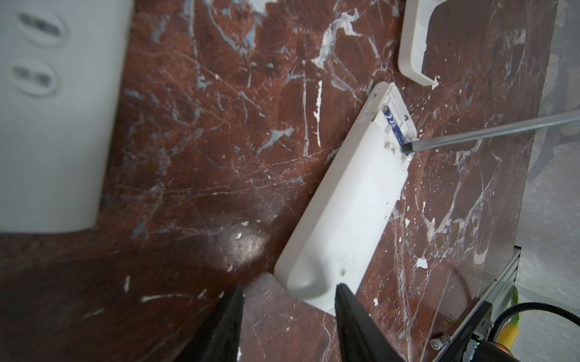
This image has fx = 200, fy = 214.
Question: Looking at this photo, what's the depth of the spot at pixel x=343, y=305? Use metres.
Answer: Approximately 0.081 metres.

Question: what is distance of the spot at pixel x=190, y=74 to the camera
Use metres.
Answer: Approximately 0.075 metres.

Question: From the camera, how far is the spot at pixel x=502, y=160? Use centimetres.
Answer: Approximately 30.0 centimetres.

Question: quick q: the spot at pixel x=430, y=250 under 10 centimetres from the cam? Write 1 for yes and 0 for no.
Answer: 0

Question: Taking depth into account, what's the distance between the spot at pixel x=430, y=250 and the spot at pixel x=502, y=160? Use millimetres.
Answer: Approximately 215 millimetres.

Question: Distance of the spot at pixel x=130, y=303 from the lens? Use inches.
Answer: Approximately 3.0 inches.

